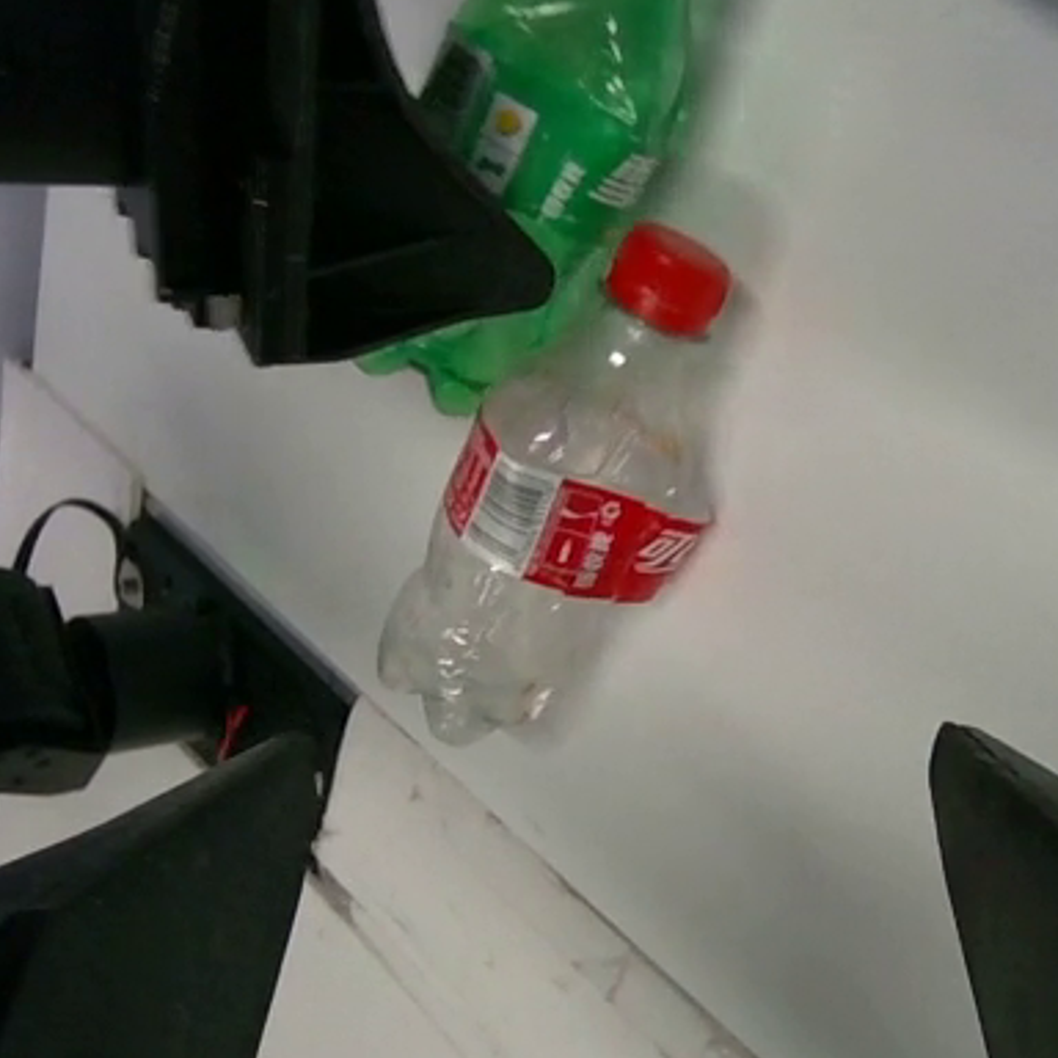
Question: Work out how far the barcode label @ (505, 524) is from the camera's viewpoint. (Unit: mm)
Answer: 286 mm

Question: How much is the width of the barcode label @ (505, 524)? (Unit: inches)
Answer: 0.7 in

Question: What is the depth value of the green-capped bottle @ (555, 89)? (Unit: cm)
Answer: 26.1 cm

